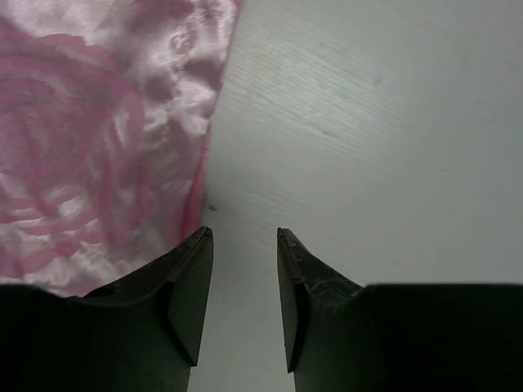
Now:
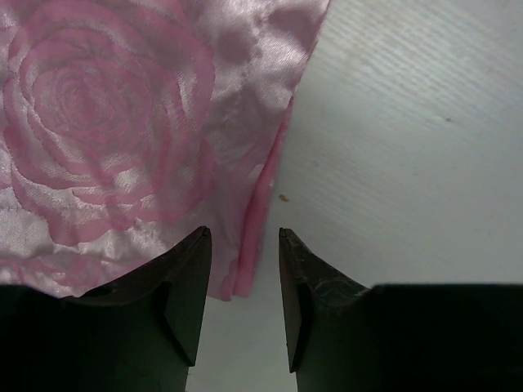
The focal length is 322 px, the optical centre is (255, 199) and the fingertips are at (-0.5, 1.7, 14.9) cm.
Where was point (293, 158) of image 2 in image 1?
[216, 174]
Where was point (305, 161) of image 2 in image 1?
[225, 175]
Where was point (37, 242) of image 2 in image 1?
out of view
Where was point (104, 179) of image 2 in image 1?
[48, 210]
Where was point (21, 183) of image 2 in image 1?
out of view
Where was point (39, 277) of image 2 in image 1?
out of view
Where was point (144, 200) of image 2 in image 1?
[88, 225]
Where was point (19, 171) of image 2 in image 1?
out of view
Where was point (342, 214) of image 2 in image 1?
[262, 215]
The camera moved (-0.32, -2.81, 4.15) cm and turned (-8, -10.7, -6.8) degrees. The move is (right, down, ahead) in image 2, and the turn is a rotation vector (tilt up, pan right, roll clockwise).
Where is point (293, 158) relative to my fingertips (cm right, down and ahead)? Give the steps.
Same point in image 1: (216, 174)
Lens distortion: small
Corrected for the turn = (216, 174) rotated by (8, 10.7, 6.8) degrees = (282, 127)
Disparity in y = 127 - 158 = -31 px
Pixels from centre = 127 - 199 = -72 px
Depth = (focal length × move down - pixels from centre × move ahead) / disparity = (322 × (-2.81) - (-72) × 4.15) / (-31) = (-904.82 - (-298.8)) / (-31) = -606.02 / (-31) = 19.5 cm
Right of the camera = (x - centre x) × depth / focal length = (293 - 255) × 19.5 / 322 = 2.3 cm
Down from the camera = (y - centre y) × depth / focal length = (158 - 199) × 19.5 / 322 = -2.5 cm
From the fingertips = (right, down, depth) - fingertips = (2.3, -2.5, 19.5) - (-0.5, 1.7, 14.9) = (2.8, -4.2, 4.6) cm
If I closed now, would that point be between the fingertips? no
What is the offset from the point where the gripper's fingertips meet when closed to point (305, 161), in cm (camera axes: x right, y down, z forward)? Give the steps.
Same point in image 1: (225, 175)
Lens distortion: small
Corrected for the turn = (225, 175) rotated by (8, 10.7, 6.8) degrees = (291, 129)
Disparity in y = 129 - 161 = -32 px
Pixels from centre = 129 - 199 = -70 px
Depth = (focal length × move down - pixels from centre × move ahead) / disparity = (322 × (-2.81) - (-70) × 4.15) / (-32) = (-904.82 - (-290.5)) / (-32) = -614.32 / (-32) = 19.2 cm
Right of the camera = (x - centre x) × depth / focal length = (305 - 255) × 19.2 / 322 = 3.0 cm
Down from the camera = (y - centre y) × depth / focal length = (161 - 199) × 19.2 / 322 = -2.3 cm
From the fingertips = (right, down, depth) - fingertips = (3.0, -2.3, 19.2) - (-0.5, 1.7, 14.9) = (3.5, -4.0, 4.3) cm
If I closed now, would that point be between the fingertips? no
